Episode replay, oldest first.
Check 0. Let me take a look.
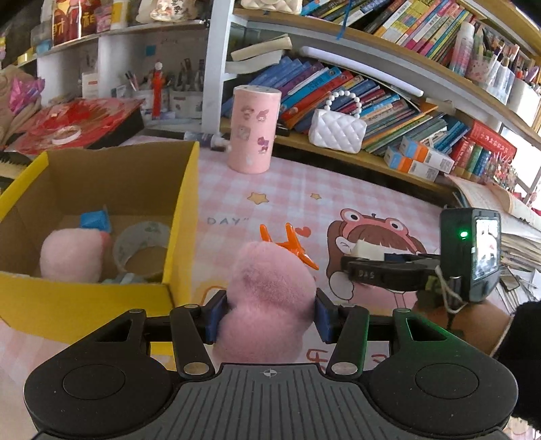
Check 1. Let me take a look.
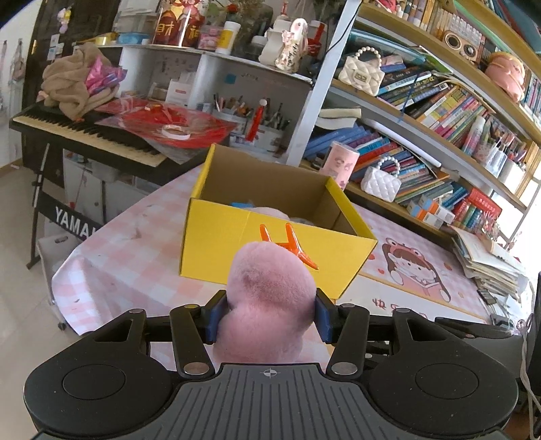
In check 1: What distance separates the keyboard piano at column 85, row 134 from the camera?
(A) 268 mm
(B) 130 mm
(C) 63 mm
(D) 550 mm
(D)
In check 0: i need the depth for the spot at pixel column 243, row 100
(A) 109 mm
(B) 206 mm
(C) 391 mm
(C)
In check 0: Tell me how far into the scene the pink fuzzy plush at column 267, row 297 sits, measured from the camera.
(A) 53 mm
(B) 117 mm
(B)
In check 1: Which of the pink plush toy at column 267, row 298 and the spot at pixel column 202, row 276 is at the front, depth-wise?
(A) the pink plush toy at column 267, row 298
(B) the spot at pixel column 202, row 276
(A)
